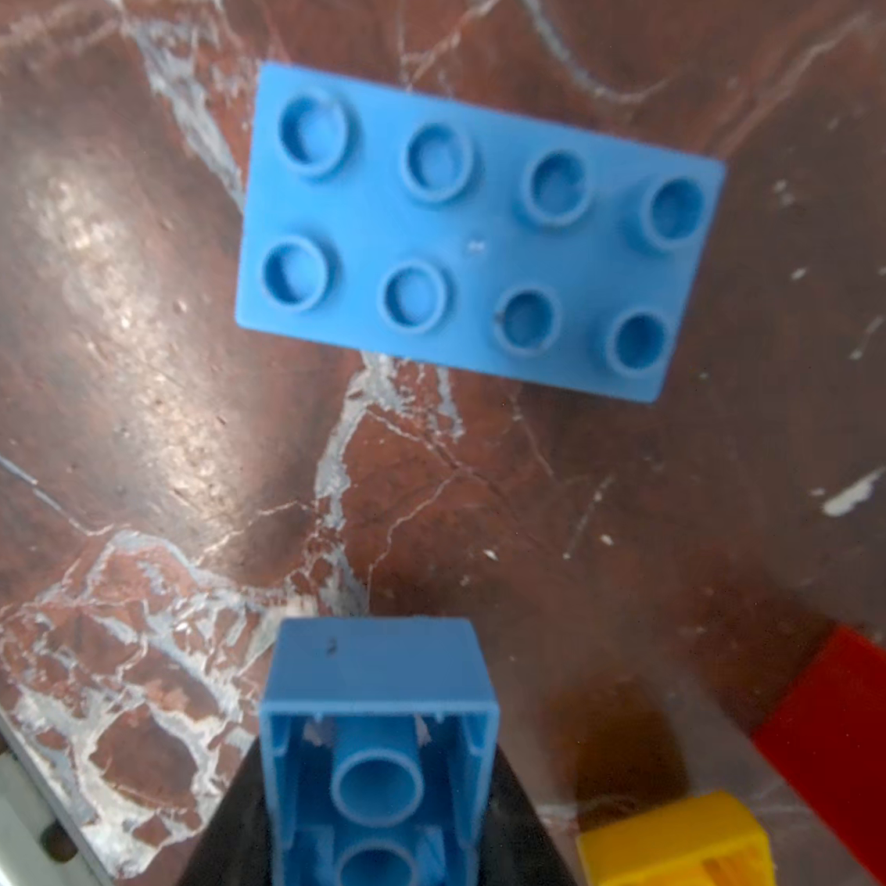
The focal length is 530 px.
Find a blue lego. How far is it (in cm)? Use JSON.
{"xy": [452, 234], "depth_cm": 7.3}
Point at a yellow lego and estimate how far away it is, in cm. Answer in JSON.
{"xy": [681, 862], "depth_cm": 9.9}
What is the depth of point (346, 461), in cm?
10.1
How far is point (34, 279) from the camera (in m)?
0.09
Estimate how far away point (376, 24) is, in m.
0.08
